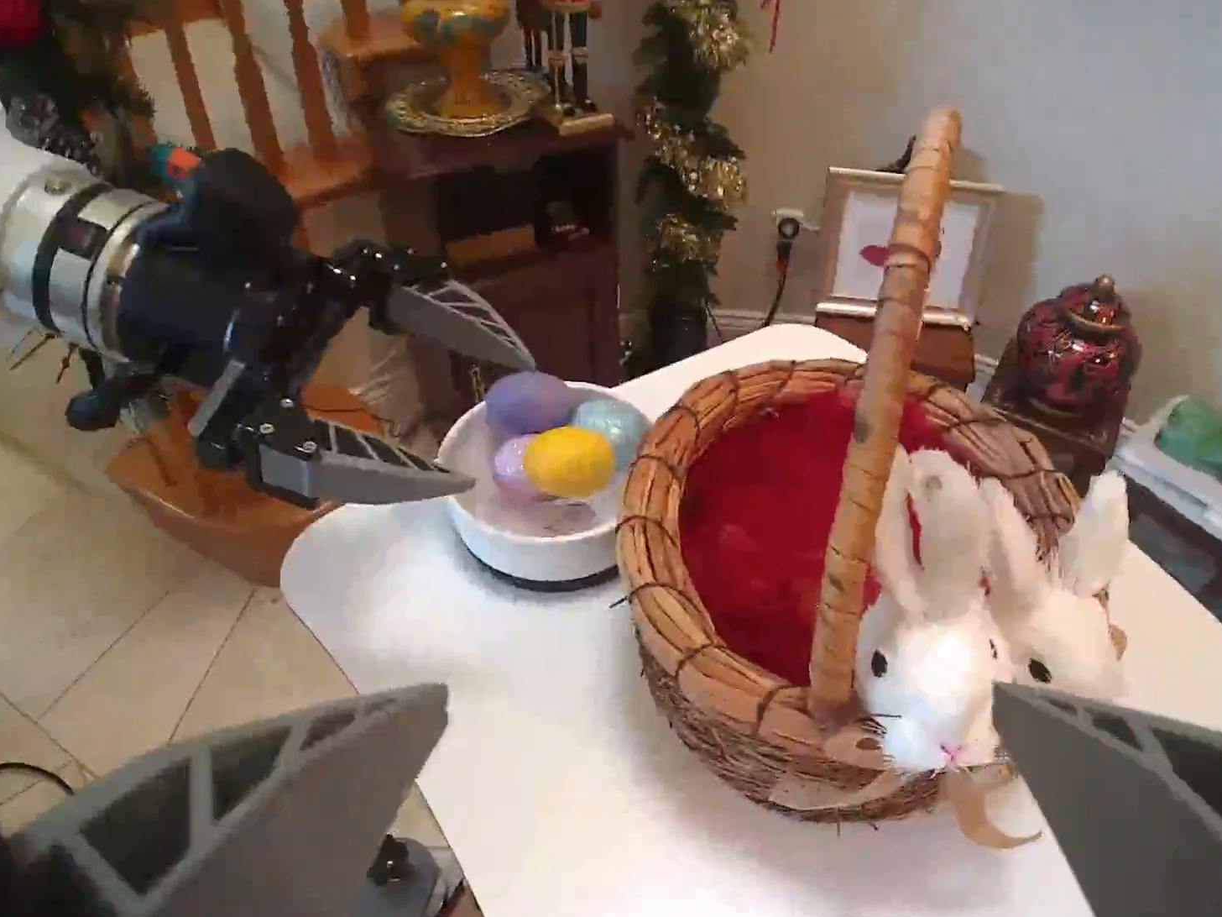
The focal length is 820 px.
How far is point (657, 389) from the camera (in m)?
0.621
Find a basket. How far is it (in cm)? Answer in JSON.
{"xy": [784, 746], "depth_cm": 30.6}
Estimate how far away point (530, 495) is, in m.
0.486
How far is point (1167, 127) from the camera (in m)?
1.293
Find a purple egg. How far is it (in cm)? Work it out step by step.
Position in the image: (523, 405)
Edges: (485, 412), (582, 391)
Apparent span = sqrt((582 - 485)**2 + (412 - 391)**2) = 99 px
Actual span ~ 6.1 cm
Depth = focal length * actual span / apparent span = 820 * 6.1 / 99 = 50.5 cm
